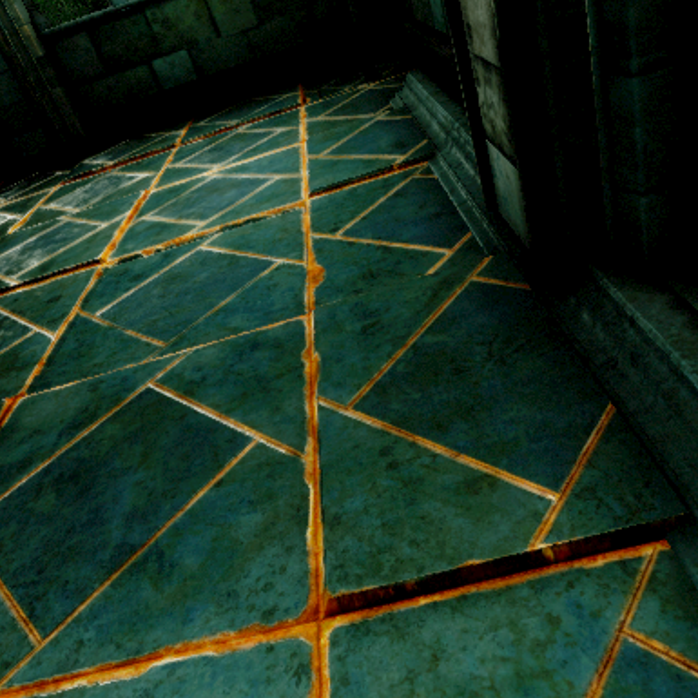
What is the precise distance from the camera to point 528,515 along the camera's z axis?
121cm

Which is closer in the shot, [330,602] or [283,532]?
[330,602]

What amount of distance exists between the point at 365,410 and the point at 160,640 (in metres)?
0.67

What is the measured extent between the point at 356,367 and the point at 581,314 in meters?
0.63

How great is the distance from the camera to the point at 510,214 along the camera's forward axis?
191 cm

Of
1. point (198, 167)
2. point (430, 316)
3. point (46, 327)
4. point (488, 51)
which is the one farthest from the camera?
point (198, 167)

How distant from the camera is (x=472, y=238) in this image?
2146 mm

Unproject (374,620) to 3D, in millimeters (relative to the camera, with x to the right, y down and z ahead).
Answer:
(45, 491, 1173)

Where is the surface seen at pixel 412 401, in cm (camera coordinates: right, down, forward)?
(16, 12, 154)

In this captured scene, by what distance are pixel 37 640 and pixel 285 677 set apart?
0.60 m

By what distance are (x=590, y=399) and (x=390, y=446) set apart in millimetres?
470

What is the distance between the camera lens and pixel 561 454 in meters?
1.29

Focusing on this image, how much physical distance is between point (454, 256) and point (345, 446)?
0.92m

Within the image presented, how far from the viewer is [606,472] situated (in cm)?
123

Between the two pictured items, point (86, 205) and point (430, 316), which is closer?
point (430, 316)

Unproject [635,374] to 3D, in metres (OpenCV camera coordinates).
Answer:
(0.64, 0.05, 1.34)

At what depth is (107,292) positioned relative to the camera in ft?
9.13

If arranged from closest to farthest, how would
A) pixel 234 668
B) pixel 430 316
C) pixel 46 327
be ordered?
pixel 234 668
pixel 430 316
pixel 46 327

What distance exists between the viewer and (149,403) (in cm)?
192

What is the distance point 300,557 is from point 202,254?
6.11ft

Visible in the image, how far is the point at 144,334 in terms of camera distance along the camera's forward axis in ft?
7.69

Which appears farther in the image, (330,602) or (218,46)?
(218,46)

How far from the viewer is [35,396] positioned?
2.17 m
